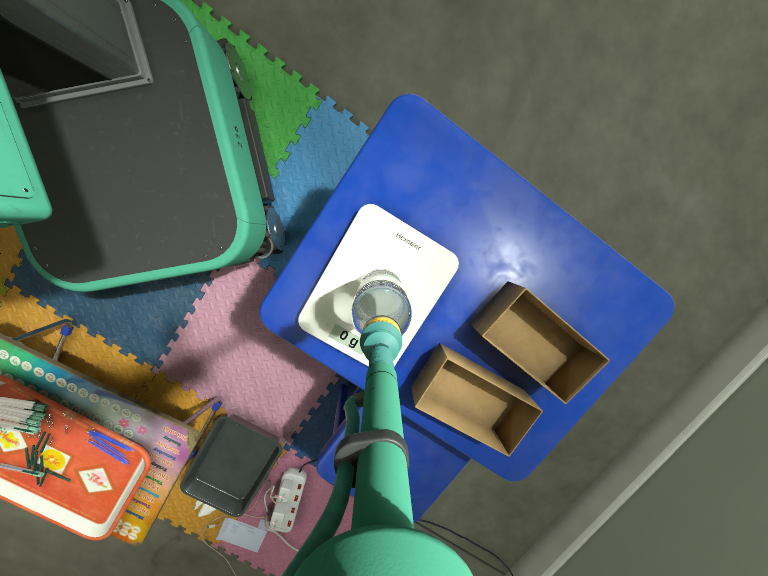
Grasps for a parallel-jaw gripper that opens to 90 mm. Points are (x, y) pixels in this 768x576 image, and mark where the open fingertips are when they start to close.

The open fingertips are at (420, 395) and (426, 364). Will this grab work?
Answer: No

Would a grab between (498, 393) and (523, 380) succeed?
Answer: Yes

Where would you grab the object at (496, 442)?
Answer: [[489, 393], [505, 366]]

